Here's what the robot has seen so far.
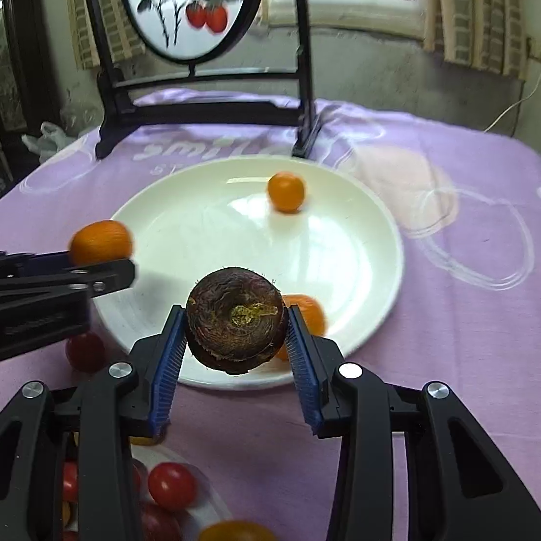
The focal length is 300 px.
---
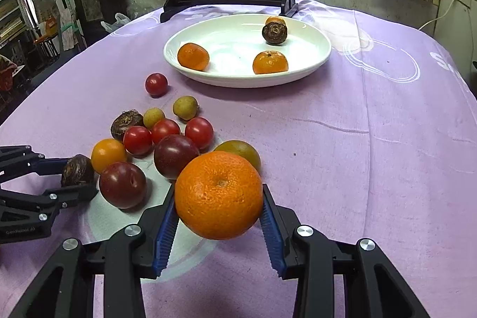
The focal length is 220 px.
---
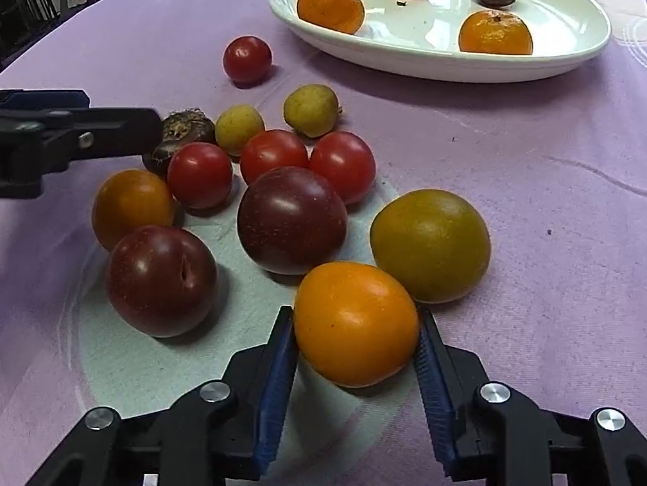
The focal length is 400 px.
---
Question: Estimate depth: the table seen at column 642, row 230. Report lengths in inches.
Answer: The range from the camera to the table seen at column 642, row 230 is 5.9 inches.

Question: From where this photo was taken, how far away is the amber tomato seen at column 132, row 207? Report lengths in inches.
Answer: The amber tomato seen at column 132, row 207 lies at roughly 5.4 inches from the camera.

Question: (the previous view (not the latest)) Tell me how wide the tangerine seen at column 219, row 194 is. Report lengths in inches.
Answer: For the tangerine seen at column 219, row 194, the width is 1.8 inches.

